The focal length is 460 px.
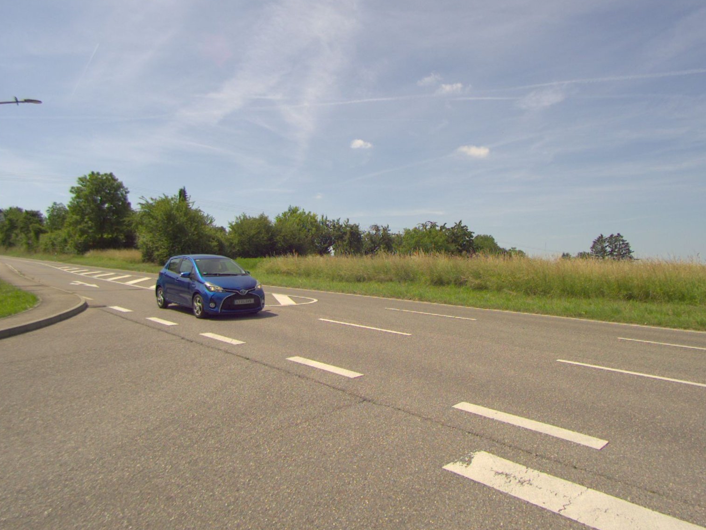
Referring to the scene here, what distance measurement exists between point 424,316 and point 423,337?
2635mm

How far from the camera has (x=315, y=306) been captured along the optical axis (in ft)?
42.4

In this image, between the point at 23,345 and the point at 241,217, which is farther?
the point at 241,217

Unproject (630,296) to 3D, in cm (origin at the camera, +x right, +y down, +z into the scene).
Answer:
(802, 87, 1349)

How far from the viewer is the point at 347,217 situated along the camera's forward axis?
5758 cm

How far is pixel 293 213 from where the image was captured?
51.6 meters

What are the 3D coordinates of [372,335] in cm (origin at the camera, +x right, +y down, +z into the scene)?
(36, 127, 867)

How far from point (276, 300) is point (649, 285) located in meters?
11.0

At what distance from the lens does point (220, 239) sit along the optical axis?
42.2 m

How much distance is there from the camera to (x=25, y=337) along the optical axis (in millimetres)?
7954

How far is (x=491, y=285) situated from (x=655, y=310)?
5.59 metres

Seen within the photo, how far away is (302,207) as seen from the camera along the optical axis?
54.1m

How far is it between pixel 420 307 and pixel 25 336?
29.9ft

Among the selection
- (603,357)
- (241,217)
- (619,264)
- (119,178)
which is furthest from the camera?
(119,178)

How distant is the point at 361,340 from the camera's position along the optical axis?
833cm

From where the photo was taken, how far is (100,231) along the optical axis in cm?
6650

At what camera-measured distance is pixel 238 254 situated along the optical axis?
121 ft

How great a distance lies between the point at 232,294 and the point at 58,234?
67.7 meters

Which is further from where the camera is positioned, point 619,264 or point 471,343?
point 619,264

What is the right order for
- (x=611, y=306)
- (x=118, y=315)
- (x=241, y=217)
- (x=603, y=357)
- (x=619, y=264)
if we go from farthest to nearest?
1. (x=241, y=217)
2. (x=619, y=264)
3. (x=611, y=306)
4. (x=118, y=315)
5. (x=603, y=357)

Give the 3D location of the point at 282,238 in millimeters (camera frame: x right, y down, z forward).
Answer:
(-6972, -2457, 45006)

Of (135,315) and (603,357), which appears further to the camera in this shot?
(135,315)

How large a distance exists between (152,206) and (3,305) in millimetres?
28916
